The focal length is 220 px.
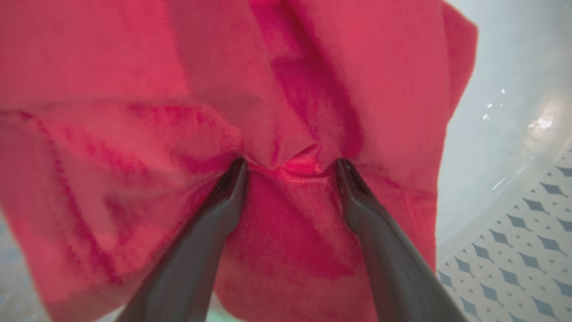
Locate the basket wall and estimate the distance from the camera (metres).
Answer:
(514,214), 0.121 metres

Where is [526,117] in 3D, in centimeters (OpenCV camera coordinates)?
(12.9, -1.9, 11.2)

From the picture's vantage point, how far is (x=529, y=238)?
0.111 meters

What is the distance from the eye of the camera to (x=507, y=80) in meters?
0.107

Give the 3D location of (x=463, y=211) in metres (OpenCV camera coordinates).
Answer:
(0.108, 0.036, 0.131)

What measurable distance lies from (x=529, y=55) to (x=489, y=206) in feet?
0.280

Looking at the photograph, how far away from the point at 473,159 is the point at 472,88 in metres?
0.040

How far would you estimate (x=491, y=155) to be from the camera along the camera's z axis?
11.9 cm

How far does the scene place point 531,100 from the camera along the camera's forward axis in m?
0.109

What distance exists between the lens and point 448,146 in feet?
0.396

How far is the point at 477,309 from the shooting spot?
10.8cm

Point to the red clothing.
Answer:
(313,90)

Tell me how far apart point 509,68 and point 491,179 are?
0.062m

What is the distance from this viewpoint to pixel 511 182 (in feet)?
0.406

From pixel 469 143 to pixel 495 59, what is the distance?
4.4cm

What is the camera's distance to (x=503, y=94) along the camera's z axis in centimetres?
10.9
